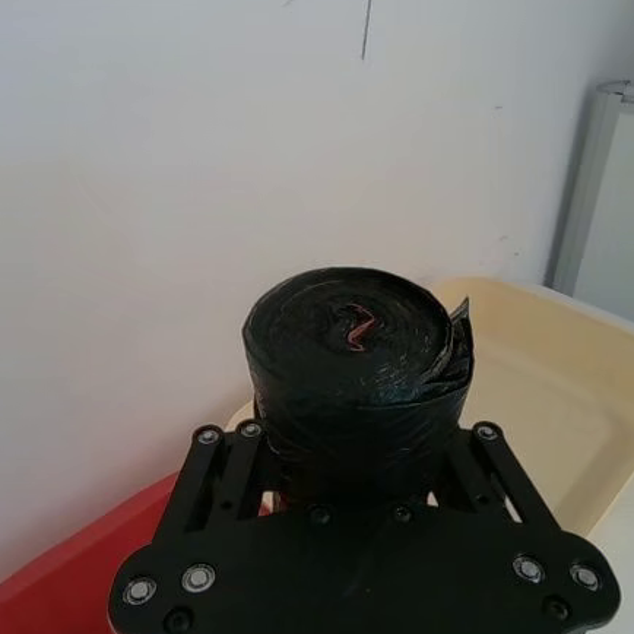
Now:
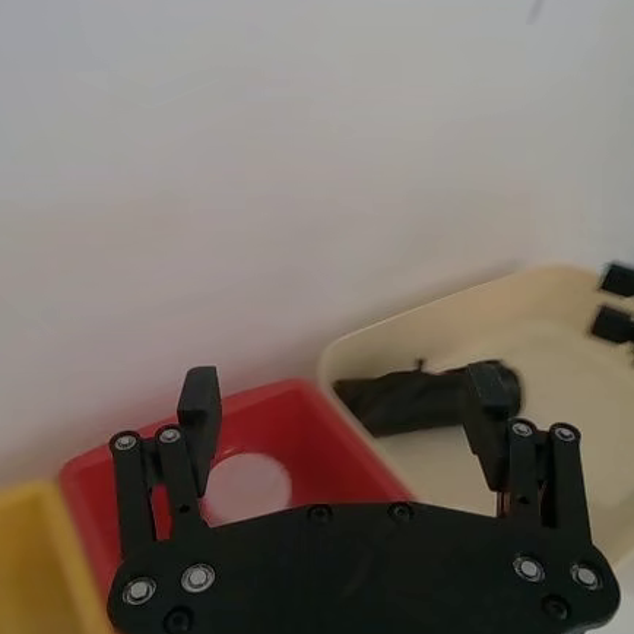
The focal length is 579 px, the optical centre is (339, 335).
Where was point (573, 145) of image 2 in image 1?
[441, 161]
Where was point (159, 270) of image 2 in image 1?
[23, 388]
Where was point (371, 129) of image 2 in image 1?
[221, 195]
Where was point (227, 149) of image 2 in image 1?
[64, 252]
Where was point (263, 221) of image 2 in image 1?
[127, 311]
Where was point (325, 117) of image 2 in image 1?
[166, 196]
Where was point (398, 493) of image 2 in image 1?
hidden
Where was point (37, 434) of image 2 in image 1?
out of view
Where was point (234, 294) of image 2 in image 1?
[116, 390]
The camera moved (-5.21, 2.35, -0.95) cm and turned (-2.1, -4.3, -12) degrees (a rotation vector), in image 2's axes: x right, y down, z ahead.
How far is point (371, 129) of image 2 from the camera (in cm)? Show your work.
In image 1: (221, 195)
Lens distortion: small
With the camera's turn undone = (221, 195) rotated by (2.1, 4.3, 12) degrees = (298, 157)
Parallax in x = 298 - 371 = -73 px
Pixels from centre = 298 - 339 = -41 px
Depth = (focal length * move right - pixels from centre * move ahead) / parallax = (579 * (-5.21) - (-41) * (-0.95)) / (-73) = (-3016.59 - 38.95) / (-73) = -3055.54 / (-73) = 41.9 cm
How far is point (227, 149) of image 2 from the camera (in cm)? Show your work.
In image 1: (64, 252)
Lens distortion: small
With the camera's turn undone = (64, 252) rotated by (2.1, 4.3, 12) degrees = (138, 183)
Parallax in x = 138 - 227 = -89 px
Pixels from centre = 138 - 339 = -201 px
Depth = (focal length * move right - pixels from centre * move ahead) / parallax = (579 * (-5.21) - (-201) * (-0.95)) / (-89) = (-3016.59 - 190.95) / (-89) = -3207.54 / (-89) = 36.0 cm
